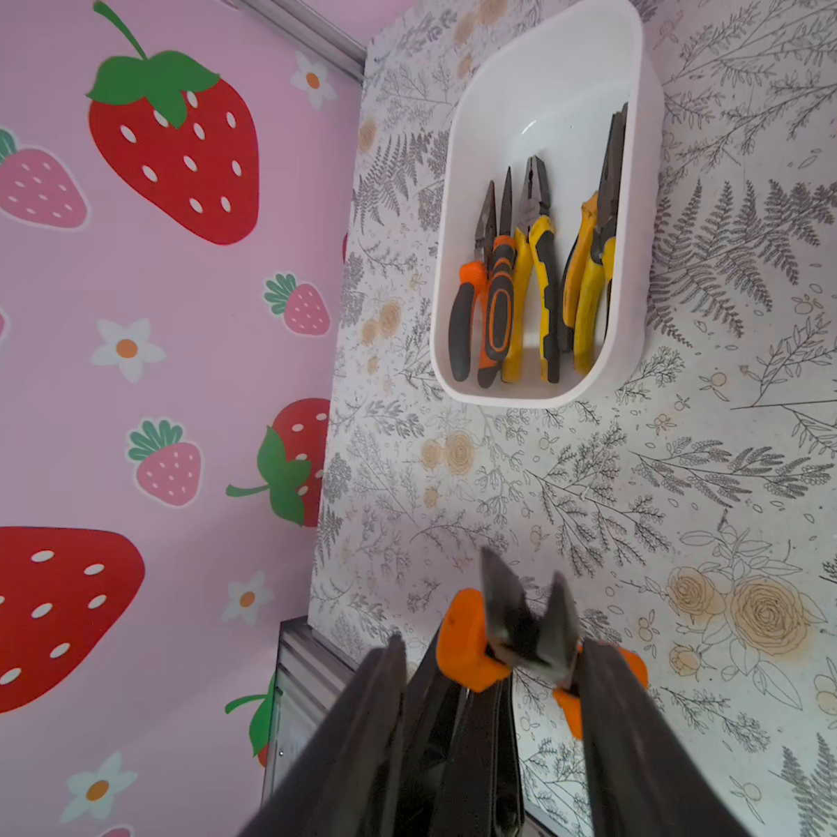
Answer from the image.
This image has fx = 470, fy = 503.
Q: How far left or right, up or down, and forward or back must the fingertips move to reach the white plastic rectangular storage box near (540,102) in meters? Digits only. Count left and down and forward as positive.
A: -0.041, -0.126, 0.389
